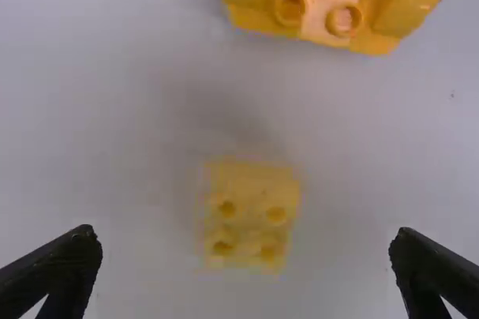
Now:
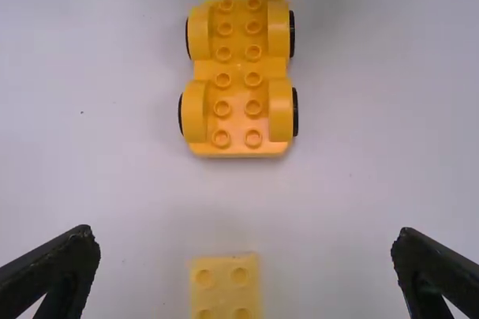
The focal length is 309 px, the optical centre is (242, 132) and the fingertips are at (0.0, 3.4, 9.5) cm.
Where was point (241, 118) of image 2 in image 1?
out of view
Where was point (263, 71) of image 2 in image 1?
out of view
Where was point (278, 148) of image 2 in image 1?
[380, 45]
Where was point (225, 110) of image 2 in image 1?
out of view
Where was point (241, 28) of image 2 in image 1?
out of view
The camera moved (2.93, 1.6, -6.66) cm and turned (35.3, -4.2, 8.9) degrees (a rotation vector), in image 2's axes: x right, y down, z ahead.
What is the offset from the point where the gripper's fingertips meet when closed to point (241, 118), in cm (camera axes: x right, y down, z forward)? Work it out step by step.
In image 1: out of view, so can't triangulate
Depth ≈ 16.0 cm
Right of the camera = (x − centre x) × depth / focal length = (241 − 242) × 16.0 / 309 = -0.1 cm
Down from the camera = (y − centre y) × depth / focal length = (118 − 132) × 16.0 / 309 = -0.7 cm
From the fingertips = (right, down, depth) − fingertips = (-0.1, -0.7, 16.0) − (0.0, 3.4, 9.5) = (-0.1, -4.1, 6.5) cm
Between the fingers? no
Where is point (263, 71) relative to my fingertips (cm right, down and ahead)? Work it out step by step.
In image 1: out of view, so can't triangulate
Depth ≈ 16.7 cm
Right of the camera = (x − centre x) × depth / focal length = (263 − 242) × 16.7 / 309 = 1.1 cm
Down from the camera = (y − centre y) × depth / focal length = (71 − 132) × 16.7 / 309 = -3.3 cm
From the fingertips = (right, down, depth) − fingertips = (1.1, -3.3, 16.7) − (0.0, 3.4, 9.5) = (1.1, -6.7, 7.2) cm
Between the fingers? no
